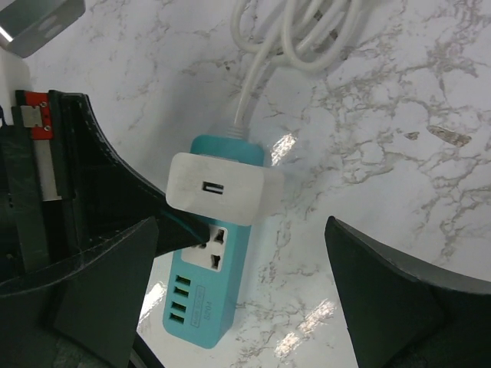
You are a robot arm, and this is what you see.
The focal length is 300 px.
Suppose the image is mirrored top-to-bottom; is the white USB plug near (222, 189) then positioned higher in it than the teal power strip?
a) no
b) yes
a

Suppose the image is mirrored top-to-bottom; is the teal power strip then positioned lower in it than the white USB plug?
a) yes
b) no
b

